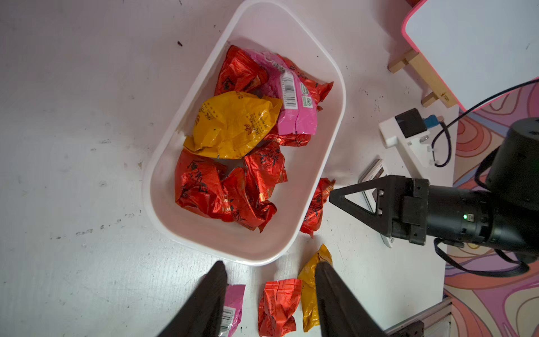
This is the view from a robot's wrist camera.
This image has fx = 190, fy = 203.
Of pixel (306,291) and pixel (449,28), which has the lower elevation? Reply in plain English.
Pixel (306,291) is lower.
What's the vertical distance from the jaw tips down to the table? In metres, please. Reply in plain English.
The tips are 0.154 m up.
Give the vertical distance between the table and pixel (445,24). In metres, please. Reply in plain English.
Its height is 0.088 m.
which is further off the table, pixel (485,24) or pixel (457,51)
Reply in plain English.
It's pixel (485,24).
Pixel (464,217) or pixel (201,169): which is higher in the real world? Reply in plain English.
It's pixel (464,217).
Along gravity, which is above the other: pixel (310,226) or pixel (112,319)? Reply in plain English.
Pixel (310,226) is higher.
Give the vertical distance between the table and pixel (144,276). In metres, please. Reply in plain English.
Its height is 0.000 m.
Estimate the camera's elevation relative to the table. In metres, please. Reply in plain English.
It's 0.236 m up.
